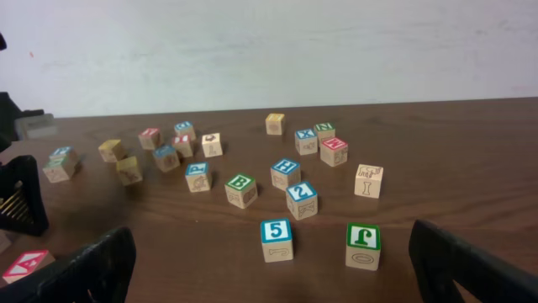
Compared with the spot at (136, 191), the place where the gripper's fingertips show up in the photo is lower.
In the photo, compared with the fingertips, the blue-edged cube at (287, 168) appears higher.
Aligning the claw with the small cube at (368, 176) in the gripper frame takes 0.123 metres right and 0.096 metres down.
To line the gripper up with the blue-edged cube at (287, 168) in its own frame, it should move 0.026 metres right and 0.102 metres down.
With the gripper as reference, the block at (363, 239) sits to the right.
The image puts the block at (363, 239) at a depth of 0.255 metres.
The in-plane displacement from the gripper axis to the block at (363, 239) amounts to 0.090 metres right and 0.111 metres down.
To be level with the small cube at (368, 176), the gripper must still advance 0.218 metres.
